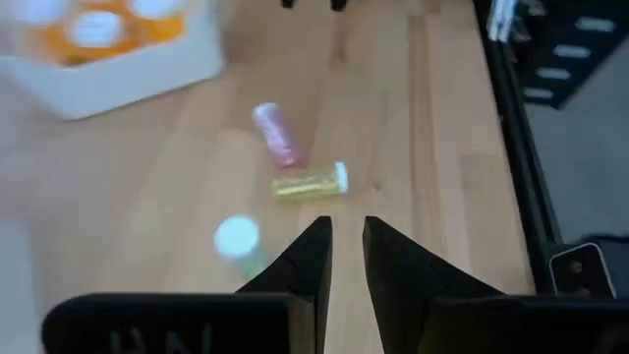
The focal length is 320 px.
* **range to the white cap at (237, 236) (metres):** 0.194
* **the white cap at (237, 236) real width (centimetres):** 2.7
